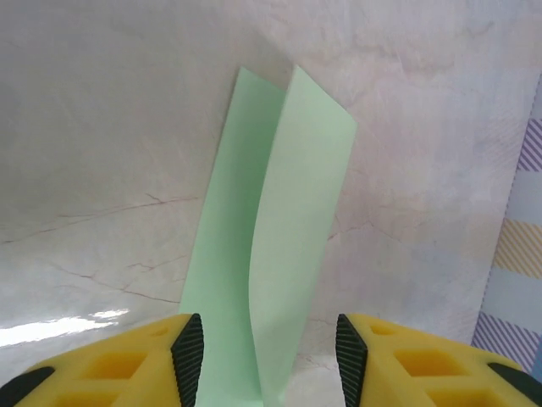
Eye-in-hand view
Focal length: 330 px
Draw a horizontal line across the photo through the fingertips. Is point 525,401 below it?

Yes.

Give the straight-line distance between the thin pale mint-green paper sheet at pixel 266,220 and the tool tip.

Around 95 mm to the thin pale mint-green paper sheet at pixel 266,220.

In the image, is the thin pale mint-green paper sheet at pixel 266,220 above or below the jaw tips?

In the image, the thin pale mint-green paper sheet at pixel 266,220 is above the jaw tips.

